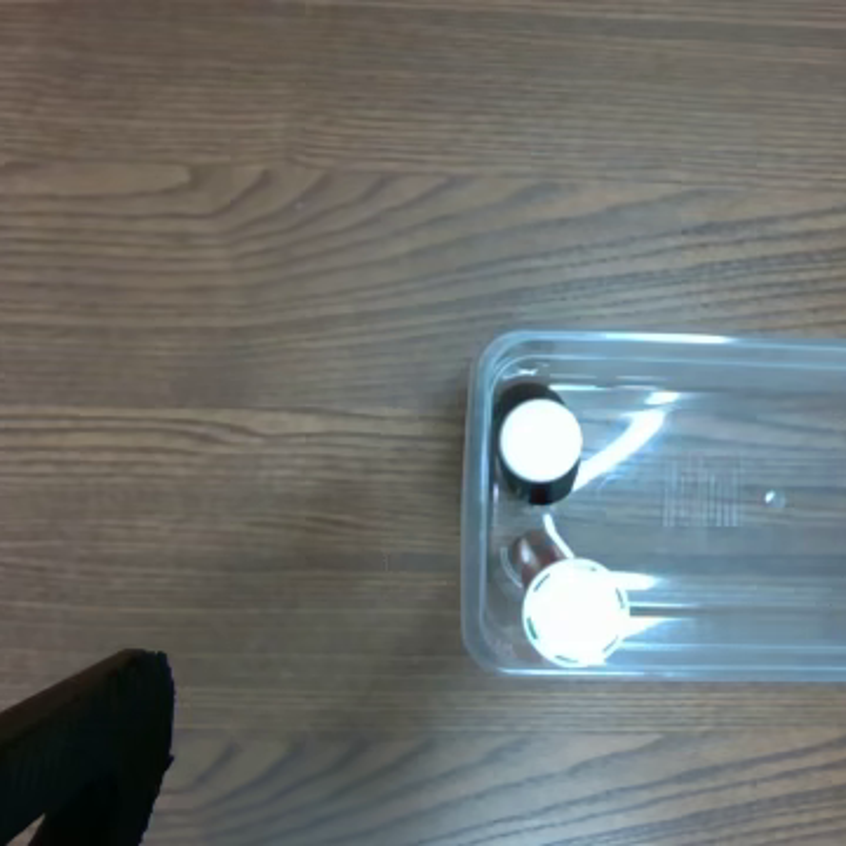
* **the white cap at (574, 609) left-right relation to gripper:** Right
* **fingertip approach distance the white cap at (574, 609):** 121mm
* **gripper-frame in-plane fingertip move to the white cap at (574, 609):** 13mm to the right; 87mm down
